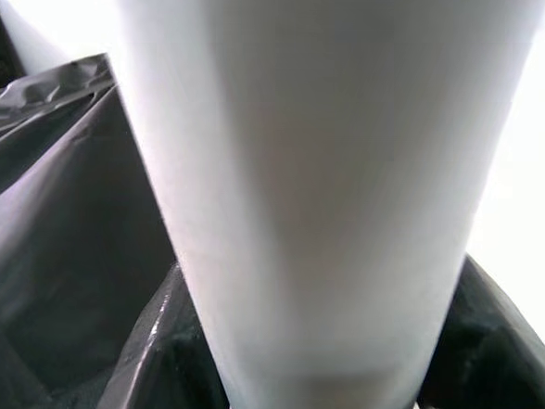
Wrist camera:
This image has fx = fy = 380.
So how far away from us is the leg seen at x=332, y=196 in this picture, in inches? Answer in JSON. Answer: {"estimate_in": 1.8}
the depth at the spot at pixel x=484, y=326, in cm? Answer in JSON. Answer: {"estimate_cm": 5.8}
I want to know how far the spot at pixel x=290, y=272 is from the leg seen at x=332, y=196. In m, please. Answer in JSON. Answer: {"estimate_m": 0.013}
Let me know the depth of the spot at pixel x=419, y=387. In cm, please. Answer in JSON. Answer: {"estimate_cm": 6.4}
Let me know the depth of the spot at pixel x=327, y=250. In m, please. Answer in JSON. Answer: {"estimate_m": 0.051}
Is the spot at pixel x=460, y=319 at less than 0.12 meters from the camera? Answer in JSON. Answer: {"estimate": true}
